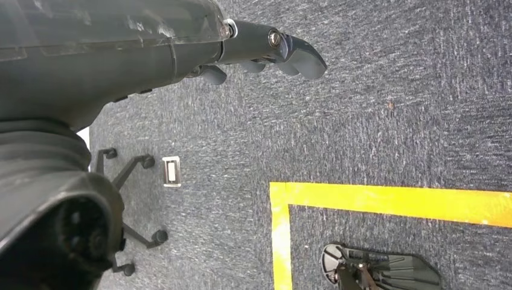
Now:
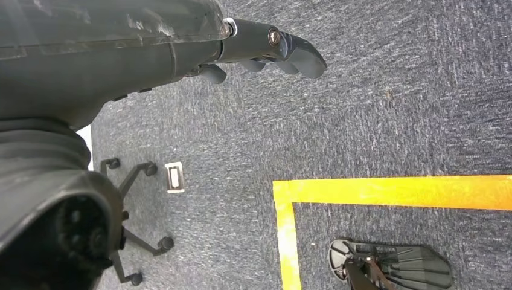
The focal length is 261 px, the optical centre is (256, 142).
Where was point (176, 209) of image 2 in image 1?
[172, 203]
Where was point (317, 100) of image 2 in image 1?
[318, 104]
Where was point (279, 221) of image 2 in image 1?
[274, 222]
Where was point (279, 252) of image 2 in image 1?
[273, 252]
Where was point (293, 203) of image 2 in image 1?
[289, 205]
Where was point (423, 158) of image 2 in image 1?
[421, 170]
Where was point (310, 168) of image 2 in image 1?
[308, 171]
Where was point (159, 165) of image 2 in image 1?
[156, 158]
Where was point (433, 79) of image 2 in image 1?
[436, 92]
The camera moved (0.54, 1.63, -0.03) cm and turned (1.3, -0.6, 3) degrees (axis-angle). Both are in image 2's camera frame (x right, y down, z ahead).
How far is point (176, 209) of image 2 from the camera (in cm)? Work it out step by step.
Same point in image 1: (172, 203)
Lens distortion: small
With the camera's turn undone = (172, 203) rotated by (-1.3, 0.6, -3) degrees = (178, 213)
Disparity in y = 213 - 209 = 4 px, too small to triangulate
Estimated depth ~ 100.3 cm
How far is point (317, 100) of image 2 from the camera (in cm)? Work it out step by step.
Same point in image 1: (318, 104)
Lens distortion: small
With the camera's turn undone = (318, 104) rotated by (-1.3, 0.6, -3) degrees = (319, 107)
Disparity in y = 107 - 100 = 7 px, too small to triangulate
Estimated depth ~ 63.0 cm
